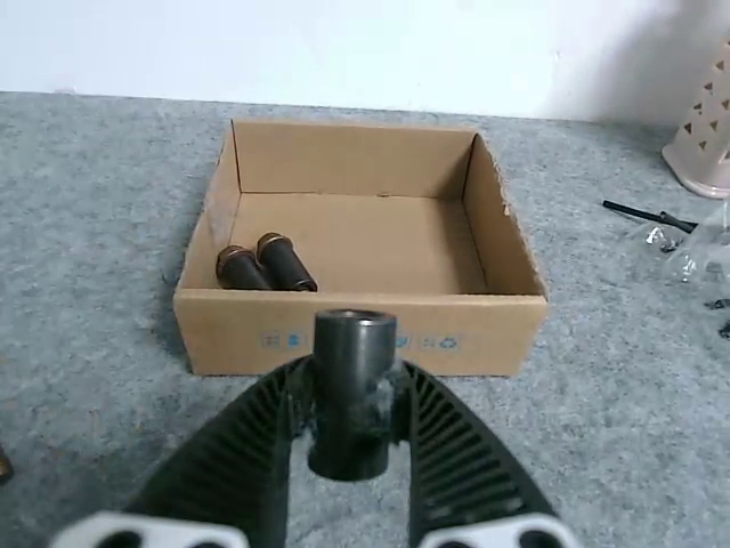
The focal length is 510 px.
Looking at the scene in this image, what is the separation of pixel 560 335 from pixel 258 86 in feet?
1.01

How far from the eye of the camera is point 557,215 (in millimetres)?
349

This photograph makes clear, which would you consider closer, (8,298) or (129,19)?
(8,298)

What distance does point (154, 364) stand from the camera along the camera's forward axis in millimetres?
234

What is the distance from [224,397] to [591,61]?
15.34 inches

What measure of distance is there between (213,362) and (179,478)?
14.8 centimetres

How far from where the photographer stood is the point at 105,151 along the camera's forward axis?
0.36 meters

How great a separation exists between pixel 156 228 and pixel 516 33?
307mm

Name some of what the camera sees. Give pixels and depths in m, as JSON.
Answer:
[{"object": "black hollow sleeve", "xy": [355, 333], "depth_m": 0.115}]

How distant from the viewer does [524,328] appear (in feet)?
0.72

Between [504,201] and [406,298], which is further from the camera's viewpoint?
[504,201]

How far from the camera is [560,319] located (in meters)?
0.28

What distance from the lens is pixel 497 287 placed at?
272 millimetres

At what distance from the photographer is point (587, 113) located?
0.46 metres

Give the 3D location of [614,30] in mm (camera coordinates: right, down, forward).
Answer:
(187, -194, 410)

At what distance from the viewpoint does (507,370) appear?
0.24 m

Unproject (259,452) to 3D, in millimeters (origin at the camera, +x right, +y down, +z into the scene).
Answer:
(-21, 32, 92)

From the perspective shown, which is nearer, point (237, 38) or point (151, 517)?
point (151, 517)
